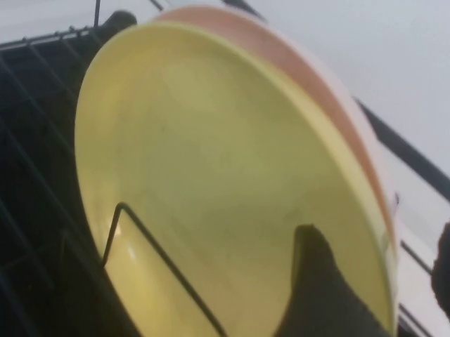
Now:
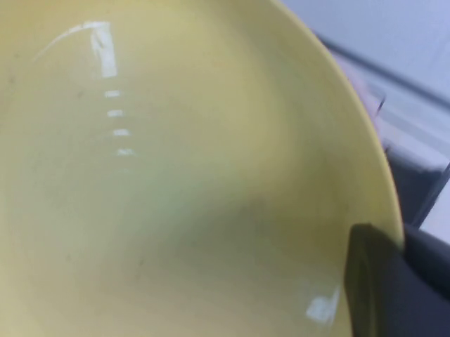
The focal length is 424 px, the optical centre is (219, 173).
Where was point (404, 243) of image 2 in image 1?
on the gripper
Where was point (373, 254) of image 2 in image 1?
on the gripper
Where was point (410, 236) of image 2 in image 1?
on the gripper
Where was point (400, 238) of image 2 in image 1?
on the gripper
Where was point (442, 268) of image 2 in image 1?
on the gripper
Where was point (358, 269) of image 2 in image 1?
on the gripper
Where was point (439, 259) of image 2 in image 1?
on the gripper
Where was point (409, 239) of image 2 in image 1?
on the gripper
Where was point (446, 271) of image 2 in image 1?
on the gripper
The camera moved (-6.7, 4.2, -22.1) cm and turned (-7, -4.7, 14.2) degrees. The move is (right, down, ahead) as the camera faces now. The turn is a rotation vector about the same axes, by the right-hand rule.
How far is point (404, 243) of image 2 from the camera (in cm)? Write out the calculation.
Same point in image 1: it moves with the camera, so can't triangulate
Estimated depth ≈ 10.0 cm
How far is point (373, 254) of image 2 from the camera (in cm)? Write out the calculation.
Same point in image 1: it moves with the camera, so can't triangulate
Estimated depth ≈ 9.7 cm
